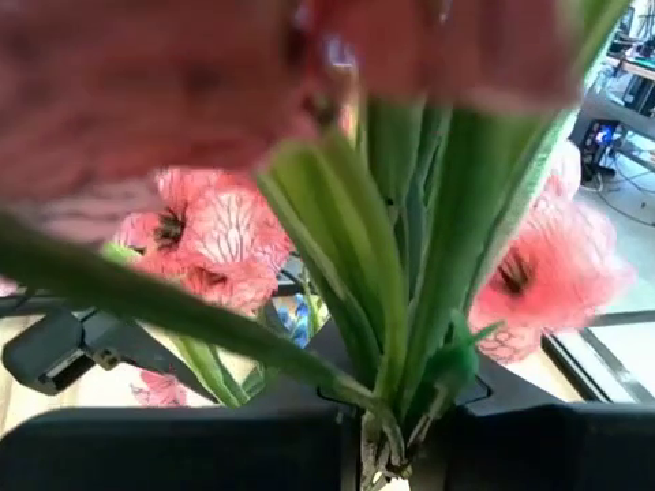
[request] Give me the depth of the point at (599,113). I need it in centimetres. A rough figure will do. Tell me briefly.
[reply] The point at (599,113) lies at roughly 300 centimetres from the camera.
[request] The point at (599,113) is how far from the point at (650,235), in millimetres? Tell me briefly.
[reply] The estimated distance from the point at (599,113) to the point at (650,235) is 919 millimetres.
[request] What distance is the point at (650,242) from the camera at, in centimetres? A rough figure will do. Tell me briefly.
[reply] The point at (650,242) sits 260 centimetres from the camera.
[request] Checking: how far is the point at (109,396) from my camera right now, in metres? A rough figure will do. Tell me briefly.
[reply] The distance between the lens and the point at (109,396) is 0.44 metres.
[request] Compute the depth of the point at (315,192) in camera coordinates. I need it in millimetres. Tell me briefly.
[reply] Along the camera's viewing axis, the point at (315,192) is 70 millimetres out.
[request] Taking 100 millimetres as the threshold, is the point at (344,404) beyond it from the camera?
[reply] No.
